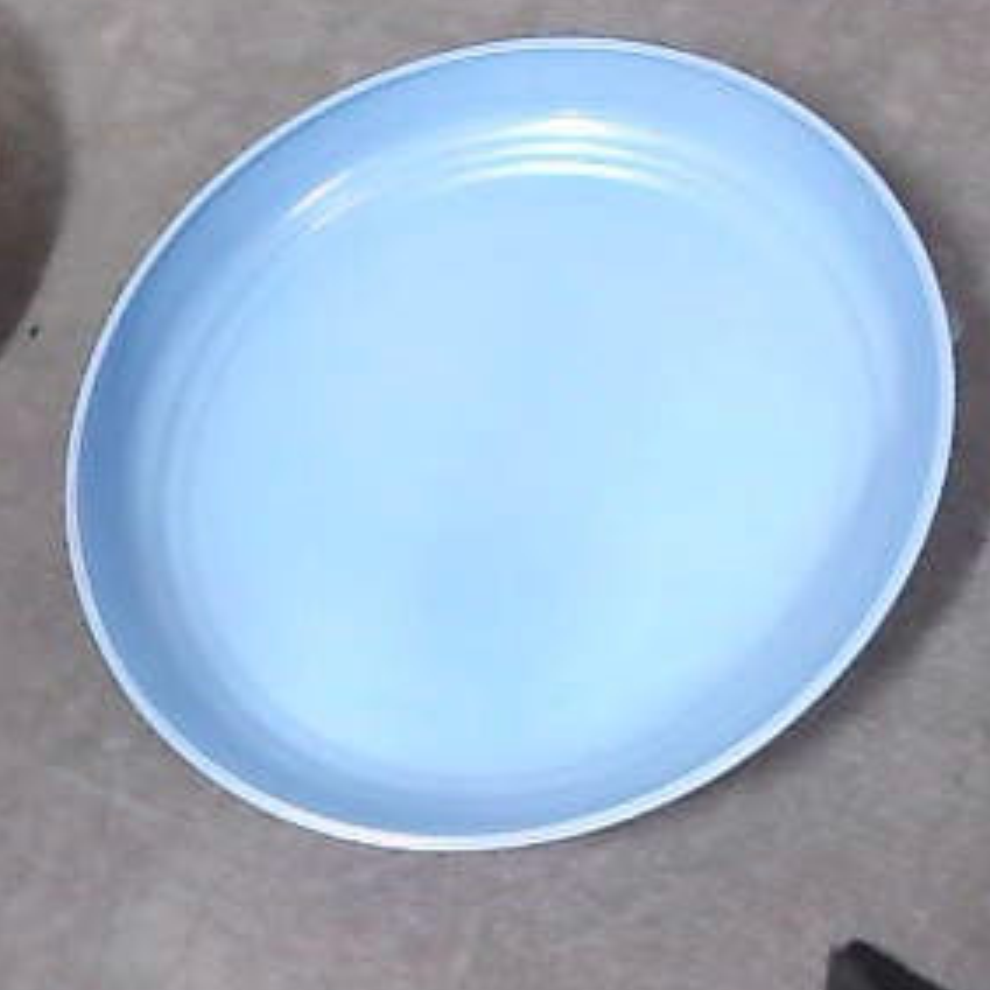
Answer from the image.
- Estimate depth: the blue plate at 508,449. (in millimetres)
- approx. 368 millimetres
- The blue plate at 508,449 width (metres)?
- approx. 0.197 metres
